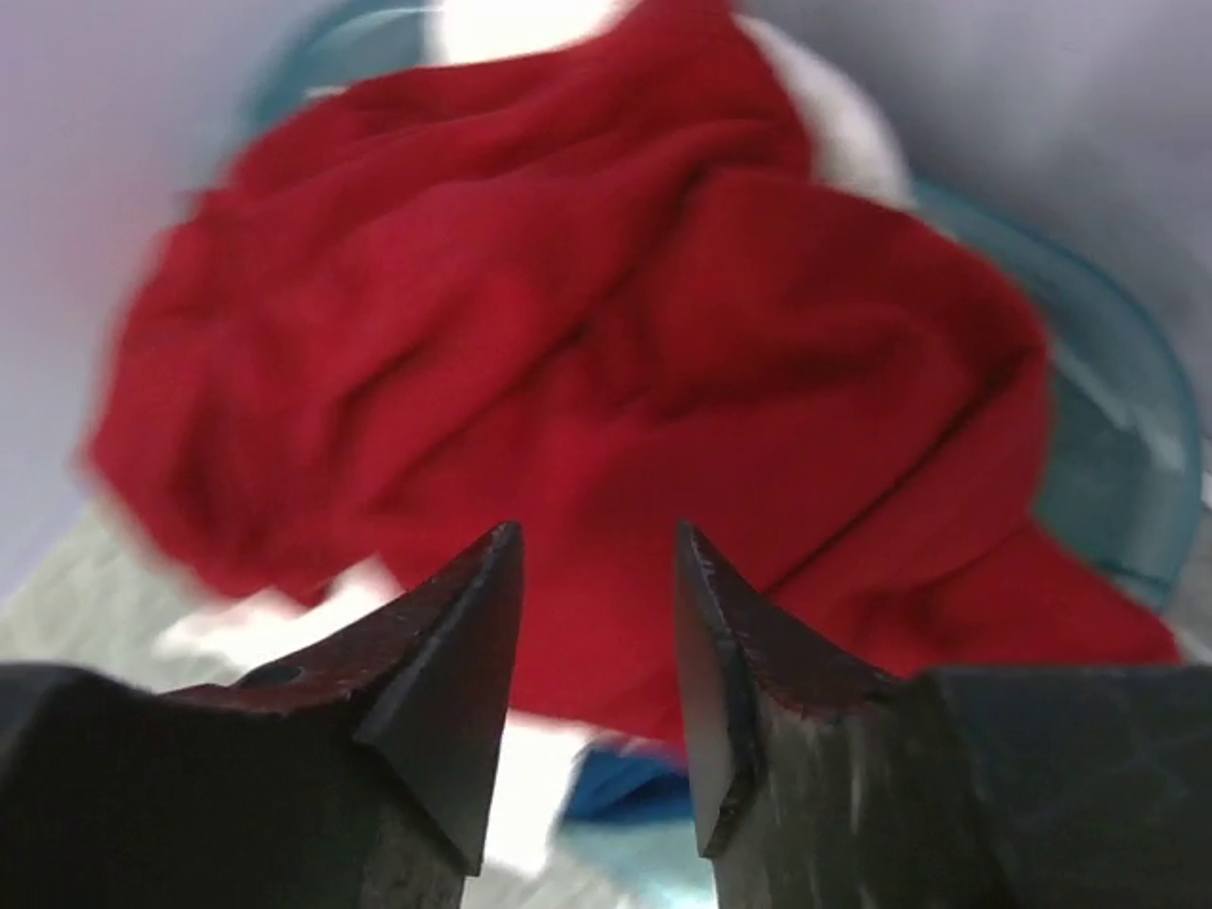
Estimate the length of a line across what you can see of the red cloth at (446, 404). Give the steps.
Actual size ≈ 31.5 cm
Opposite edges: (94, 461), (1031, 310)
Size in the image = √((1031 − 94)² + (461 − 310)²) = 949 px
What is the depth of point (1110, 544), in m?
0.22
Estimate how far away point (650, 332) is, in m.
0.20
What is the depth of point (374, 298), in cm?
20.8
